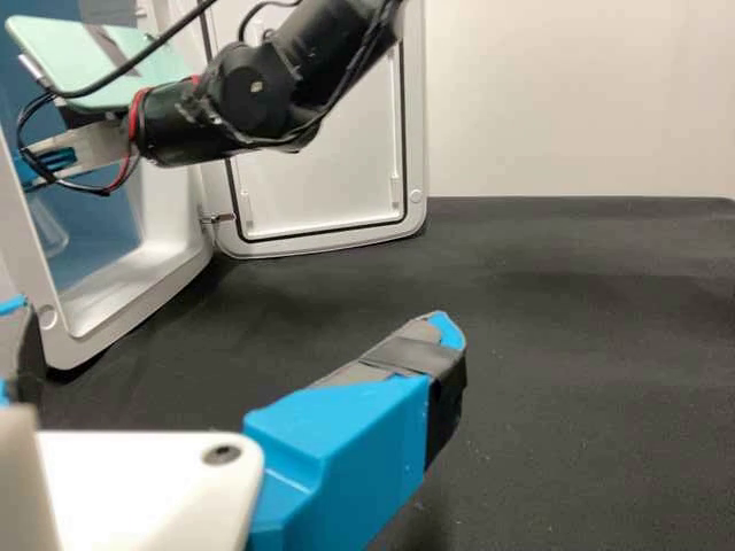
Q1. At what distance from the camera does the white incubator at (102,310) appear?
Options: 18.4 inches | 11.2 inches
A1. 18.4 inches

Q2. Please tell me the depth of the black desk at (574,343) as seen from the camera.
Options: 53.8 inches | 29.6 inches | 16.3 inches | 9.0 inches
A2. 16.3 inches

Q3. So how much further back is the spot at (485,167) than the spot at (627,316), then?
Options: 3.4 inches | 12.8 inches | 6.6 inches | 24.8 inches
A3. 12.8 inches

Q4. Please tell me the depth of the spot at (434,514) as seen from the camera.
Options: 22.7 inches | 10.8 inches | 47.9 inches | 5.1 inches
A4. 10.8 inches

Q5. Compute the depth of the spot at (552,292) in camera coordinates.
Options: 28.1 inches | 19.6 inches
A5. 19.6 inches

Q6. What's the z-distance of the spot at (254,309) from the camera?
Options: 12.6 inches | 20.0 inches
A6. 20.0 inches

